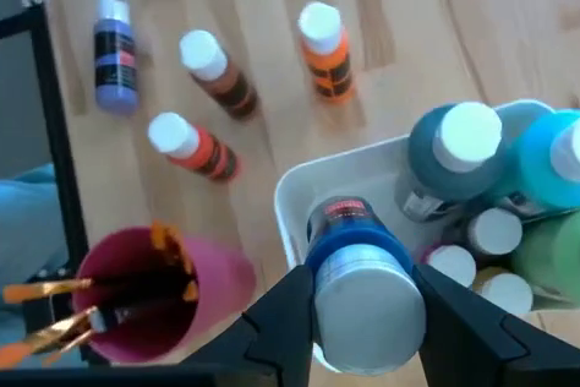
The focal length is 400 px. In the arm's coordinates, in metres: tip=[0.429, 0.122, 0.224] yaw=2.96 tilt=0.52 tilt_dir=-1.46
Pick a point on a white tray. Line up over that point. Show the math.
White tray: at (311, 184)
Where the gripper would land: (372, 284)
Error right in the picture: about -0.059 m
Error up in the picture: about 0.070 m
Picture right, in the arm's axes = (cos(yaw), sin(yaw)) = (cos(2.96), sin(2.96)) = (-0.984, 0.181)
Picture up, in the arm's axes = (-sin(yaw), cos(yaw)) = (-0.181, -0.984)
Move = error right * picture right + error up * picture up = -0.059 * (-0.984, 0.181) + 0.070 * (-0.181, -0.984) = (0.045, -0.080) m
Goal = tip + move = (0.429, 0.122) + (0.045, -0.080) = (0.474, 0.042) m
Length of the move = sqrt(0.045^2 + (-0.080)^2) = 0.092 m
Lined up before the move (within 0.02 m)? 0.092 >= 0.02, so no
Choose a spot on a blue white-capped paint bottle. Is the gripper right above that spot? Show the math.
Blue white-capped paint bottle: at (343, 227)
Where the gripper would land: (372, 284)
Error right in the picture: about -0.008 m
Error up in the picture: about 0.016 m
Picture right, in the arm's axes = (cos(yaw), sin(yaw)) = (cos(2.96), sin(2.96)) = (-0.984, 0.181)
Picture up, in the arm's axes = (-sin(yaw), cos(yaw)) = (-0.181, -0.984)
Move = error right * picture right + error up * picture up = -0.008 * (-0.984, 0.181) + 0.016 * (-0.181, -0.984) = (0.005, -0.017) m
Goal = tip + move = (0.429, 0.122) + (0.005, -0.017) = (0.434, 0.105) m
Length of the move = sqrt(0.005^2 + (-0.017)^2) = 0.018 m
Lined up (within 0.02 m)? 0.018 < 0.02, so yes
